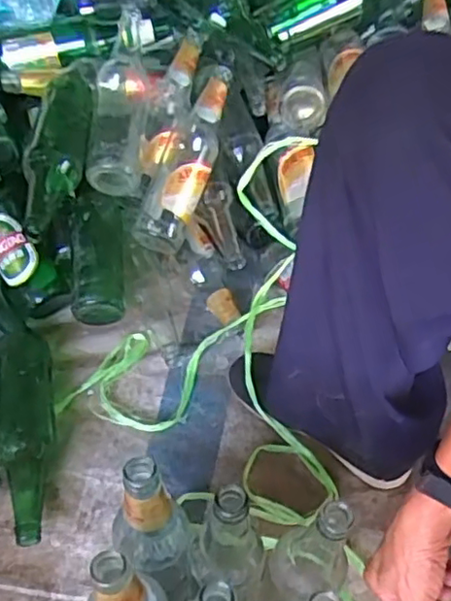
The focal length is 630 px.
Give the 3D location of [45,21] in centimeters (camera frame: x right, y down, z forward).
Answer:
(-24.5, -37.5, 97.2)

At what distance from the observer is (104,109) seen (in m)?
0.908

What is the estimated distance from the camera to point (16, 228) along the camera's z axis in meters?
0.864

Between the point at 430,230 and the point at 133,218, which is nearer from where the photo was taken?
the point at 430,230

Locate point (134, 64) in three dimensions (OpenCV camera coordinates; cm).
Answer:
(-12.0, -31.3, 94.1)

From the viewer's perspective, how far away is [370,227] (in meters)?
0.450

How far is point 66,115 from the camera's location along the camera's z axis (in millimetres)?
925

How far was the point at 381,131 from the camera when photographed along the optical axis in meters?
0.411

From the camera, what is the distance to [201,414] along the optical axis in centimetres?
79.1

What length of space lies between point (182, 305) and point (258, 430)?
0.760 ft

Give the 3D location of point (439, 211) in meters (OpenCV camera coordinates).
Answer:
(0.143, -0.056, 0.421)

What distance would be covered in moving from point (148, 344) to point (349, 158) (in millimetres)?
493

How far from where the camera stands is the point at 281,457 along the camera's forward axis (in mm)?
744

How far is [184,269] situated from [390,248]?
516 millimetres

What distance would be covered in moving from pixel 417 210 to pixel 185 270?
0.540 meters

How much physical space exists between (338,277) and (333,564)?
0.815ft

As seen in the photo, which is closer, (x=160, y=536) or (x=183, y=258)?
(x=160, y=536)

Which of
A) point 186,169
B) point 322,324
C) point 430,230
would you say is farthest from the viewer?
point 186,169

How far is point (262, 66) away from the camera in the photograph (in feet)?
3.232

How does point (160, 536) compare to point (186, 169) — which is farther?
point (186, 169)

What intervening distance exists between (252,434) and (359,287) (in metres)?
0.309

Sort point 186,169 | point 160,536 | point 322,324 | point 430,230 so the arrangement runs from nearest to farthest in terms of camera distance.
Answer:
point 430,230, point 160,536, point 322,324, point 186,169

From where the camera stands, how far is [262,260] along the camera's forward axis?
0.922 m
